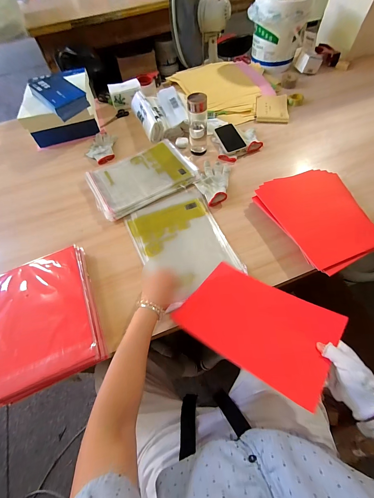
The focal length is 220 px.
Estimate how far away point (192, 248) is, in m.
0.623
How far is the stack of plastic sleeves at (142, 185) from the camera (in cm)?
77.2
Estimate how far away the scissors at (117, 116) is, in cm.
99.8
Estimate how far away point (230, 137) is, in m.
0.840
